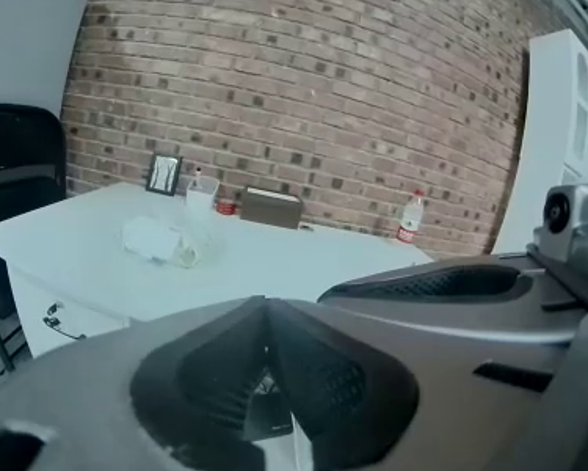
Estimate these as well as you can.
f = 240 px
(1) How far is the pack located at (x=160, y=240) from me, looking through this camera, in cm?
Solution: The pack located at (x=160, y=240) sits about 39.1 cm away.
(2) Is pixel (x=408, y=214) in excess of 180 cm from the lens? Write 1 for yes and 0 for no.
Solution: 0
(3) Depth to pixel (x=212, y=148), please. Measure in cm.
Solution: Approximately 77.3 cm.
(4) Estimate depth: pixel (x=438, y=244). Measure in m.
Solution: That's 1.085 m.
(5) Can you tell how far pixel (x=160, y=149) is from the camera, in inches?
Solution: It's about 29.3 in away.
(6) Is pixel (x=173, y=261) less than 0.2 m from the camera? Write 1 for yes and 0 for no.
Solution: 0
